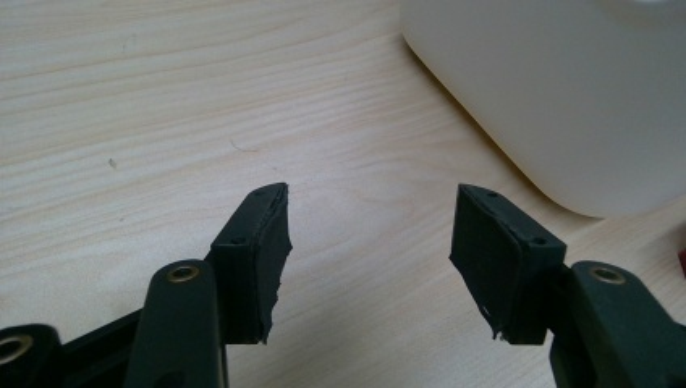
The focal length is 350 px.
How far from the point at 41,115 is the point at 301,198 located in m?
0.127

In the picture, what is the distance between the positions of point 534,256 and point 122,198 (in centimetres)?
15.0

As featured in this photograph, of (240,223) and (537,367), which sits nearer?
(240,223)

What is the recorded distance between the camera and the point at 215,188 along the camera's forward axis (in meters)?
0.152

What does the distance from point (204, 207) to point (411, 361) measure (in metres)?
0.101

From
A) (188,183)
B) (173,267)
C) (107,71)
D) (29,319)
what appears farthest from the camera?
(107,71)

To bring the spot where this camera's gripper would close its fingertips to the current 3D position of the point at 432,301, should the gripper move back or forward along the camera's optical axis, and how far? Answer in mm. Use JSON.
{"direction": "forward", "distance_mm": 24}

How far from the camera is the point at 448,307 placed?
13.7cm

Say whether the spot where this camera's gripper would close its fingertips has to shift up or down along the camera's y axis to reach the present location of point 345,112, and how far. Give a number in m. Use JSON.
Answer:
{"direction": "up", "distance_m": 0.050}

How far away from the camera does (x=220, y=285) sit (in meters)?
0.074

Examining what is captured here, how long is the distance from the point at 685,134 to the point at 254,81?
17.8cm

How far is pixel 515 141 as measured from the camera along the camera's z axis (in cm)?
16.1

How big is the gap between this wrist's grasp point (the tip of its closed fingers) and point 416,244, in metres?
0.044

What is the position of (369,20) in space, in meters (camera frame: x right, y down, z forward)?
(0.017, -0.113, 0.226)

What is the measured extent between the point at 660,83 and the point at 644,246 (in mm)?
92

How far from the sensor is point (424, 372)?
4.88 inches

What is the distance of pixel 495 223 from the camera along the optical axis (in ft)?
0.259

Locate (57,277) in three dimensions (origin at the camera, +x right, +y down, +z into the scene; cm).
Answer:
(-10.3, 3.0, 12.6)

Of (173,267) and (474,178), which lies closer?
(173,267)

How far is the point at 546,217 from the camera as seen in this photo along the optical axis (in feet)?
0.537

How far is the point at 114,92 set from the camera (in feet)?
0.564

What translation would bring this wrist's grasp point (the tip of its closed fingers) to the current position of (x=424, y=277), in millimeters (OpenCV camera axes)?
(23, 26, 29)

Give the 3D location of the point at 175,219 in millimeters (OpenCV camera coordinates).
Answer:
(-68, 10, 142)

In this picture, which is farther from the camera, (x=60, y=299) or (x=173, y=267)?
(x=60, y=299)

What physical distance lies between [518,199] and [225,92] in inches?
6.09

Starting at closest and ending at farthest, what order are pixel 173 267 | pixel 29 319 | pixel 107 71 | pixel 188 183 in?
pixel 173 267, pixel 29 319, pixel 188 183, pixel 107 71

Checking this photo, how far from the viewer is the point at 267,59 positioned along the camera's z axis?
0.645 ft
